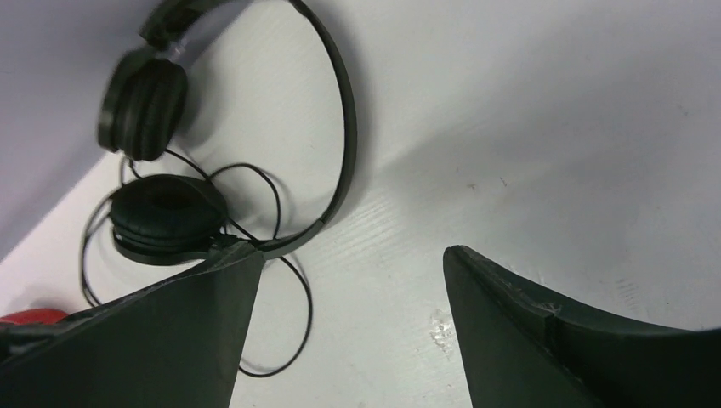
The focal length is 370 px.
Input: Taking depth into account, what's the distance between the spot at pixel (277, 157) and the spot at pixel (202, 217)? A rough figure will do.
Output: A string stretched from the spot at pixel (277, 157) to the spot at pixel (202, 217) would measure 0.06 meters.
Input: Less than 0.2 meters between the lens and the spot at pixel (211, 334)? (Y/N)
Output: Y
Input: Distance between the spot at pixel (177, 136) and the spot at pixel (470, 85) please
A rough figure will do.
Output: The distance separating the spot at pixel (177, 136) and the spot at pixel (470, 85) is roughly 0.21 meters.
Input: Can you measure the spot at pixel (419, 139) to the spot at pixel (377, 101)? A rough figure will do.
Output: The straight-line distance between the spot at pixel (419, 139) and the spot at pixel (377, 101) is 0.03 meters.
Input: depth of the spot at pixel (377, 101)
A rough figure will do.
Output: Seen from the camera, the spot at pixel (377, 101) lies at a depth of 0.21 meters.
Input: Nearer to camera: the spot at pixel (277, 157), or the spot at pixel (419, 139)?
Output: From the camera's viewpoint, the closer of the spot at pixel (277, 157) and the spot at pixel (419, 139) is the spot at pixel (419, 139).
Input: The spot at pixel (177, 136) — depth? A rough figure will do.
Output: The z-distance from the camera to the spot at pixel (177, 136) is 0.27 meters.
